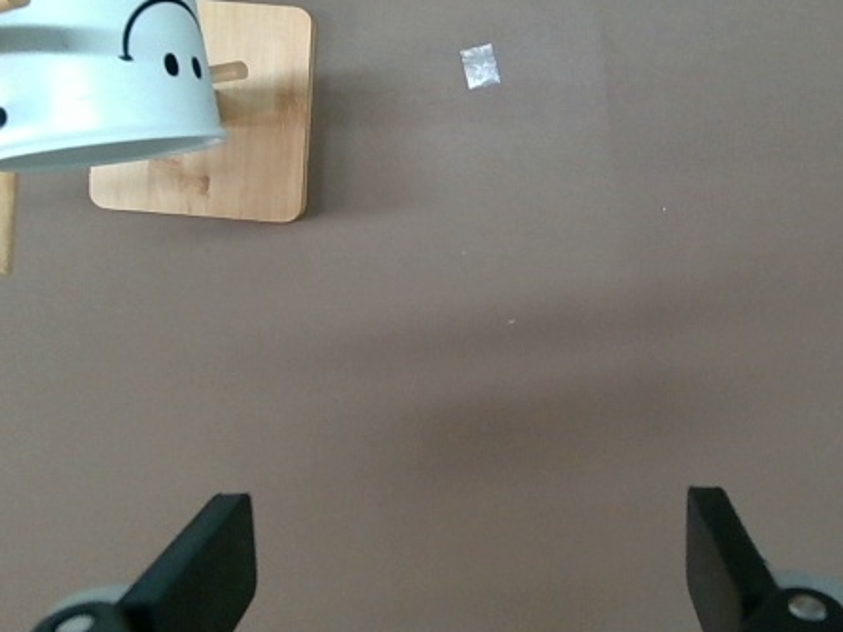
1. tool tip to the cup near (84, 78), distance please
8.6 inches.
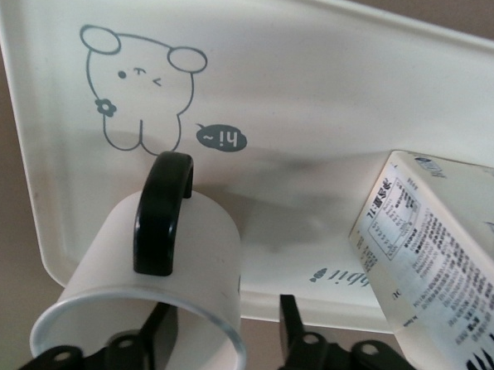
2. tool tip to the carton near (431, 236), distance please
4.1 inches.
